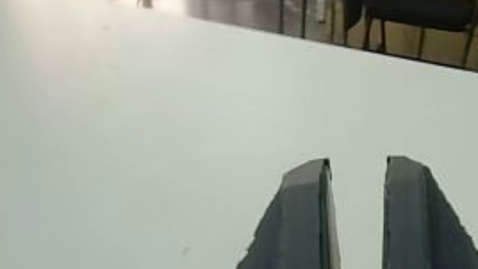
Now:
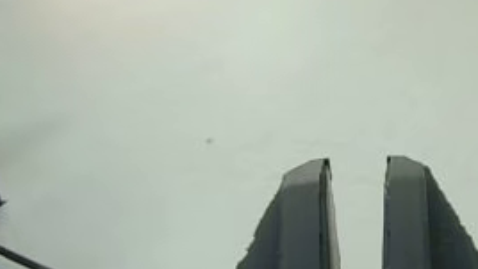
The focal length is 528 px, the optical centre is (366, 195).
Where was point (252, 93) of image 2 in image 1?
[229, 196]
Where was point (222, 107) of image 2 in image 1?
[198, 213]
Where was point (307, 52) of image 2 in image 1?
[284, 147]
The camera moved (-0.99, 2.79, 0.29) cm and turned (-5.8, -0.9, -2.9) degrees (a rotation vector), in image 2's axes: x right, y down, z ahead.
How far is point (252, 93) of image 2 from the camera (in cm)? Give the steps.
In image 1: (229, 196)
Lens distortion: small
Corrected for the turn = (229, 196) rotated by (5.8, 0.9, 2.9) degrees = (239, 136)
Shift in y = 136 - 93 = 43 px
Pixels from centre = 136 - 195 = -59 px
Depth = (focal length · move down - pixels from centre · move ahead) / shift = (528 · 2.79 - (-59) · 0.29) / 43 = (1473.12 - (-17.11)) / 43 = 1490.23 / 43 = 34.7 cm
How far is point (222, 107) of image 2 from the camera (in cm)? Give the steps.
In image 1: (198, 213)
Lens distortion: small
Corrected for the turn = (198, 213) rotated by (5.8, 0.9, 2.9) degrees = (207, 151)
Shift in y = 151 - 107 = 44 px
Pixels from centre = 151 - 195 = -44 px
Depth = (focal length · move down - pixels from centre · move ahead) / shift = (528 · 2.79 - (-44) · 0.29) / 44 = (1473.12 - (-12.76)) / 44 = 1485.88 / 44 = 33.8 cm
